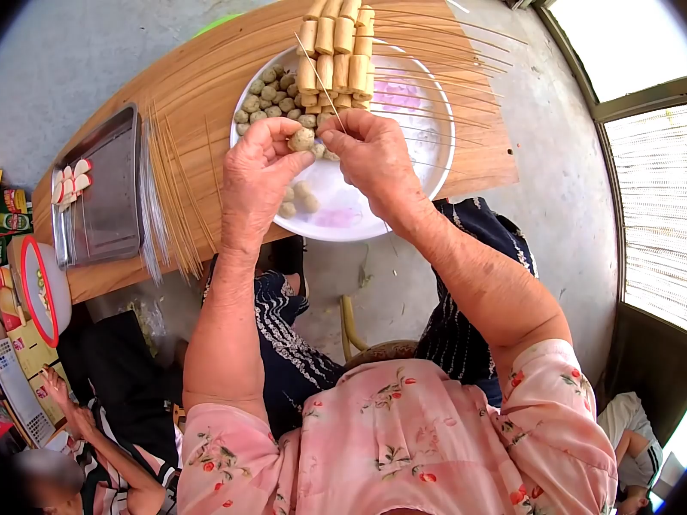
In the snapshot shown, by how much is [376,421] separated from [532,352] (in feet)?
0.619

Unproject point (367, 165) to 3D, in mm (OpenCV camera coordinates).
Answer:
(19, -73, 201)

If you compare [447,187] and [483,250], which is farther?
[447,187]

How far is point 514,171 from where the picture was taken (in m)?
0.384

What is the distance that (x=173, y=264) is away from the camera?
1.446 ft

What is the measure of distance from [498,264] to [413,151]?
0.246 meters

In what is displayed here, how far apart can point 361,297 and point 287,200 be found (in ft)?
1.404

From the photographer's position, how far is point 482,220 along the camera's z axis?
0.326 m

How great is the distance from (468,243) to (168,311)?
3.180 ft

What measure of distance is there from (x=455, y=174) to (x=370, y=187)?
257mm

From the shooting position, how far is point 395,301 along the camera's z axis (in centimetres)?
74.9

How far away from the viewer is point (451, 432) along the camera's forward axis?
0.193m

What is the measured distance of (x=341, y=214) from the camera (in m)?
0.415

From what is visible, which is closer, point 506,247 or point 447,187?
point 506,247

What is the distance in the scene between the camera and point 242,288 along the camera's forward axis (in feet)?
0.790

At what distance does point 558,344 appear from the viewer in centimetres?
17.5

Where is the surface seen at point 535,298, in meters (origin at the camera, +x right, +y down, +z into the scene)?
(0.178, 0.039, 0.197)

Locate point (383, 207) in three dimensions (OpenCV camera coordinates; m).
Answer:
(0.033, -0.040, 0.211)

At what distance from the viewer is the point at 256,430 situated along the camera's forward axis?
21.7 centimetres

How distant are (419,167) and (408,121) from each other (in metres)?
0.080

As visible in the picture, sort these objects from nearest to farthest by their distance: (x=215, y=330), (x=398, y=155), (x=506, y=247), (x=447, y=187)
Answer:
(x=398, y=155)
(x=215, y=330)
(x=506, y=247)
(x=447, y=187)

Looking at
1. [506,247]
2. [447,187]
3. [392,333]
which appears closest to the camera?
[506,247]

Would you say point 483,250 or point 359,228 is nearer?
point 483,250
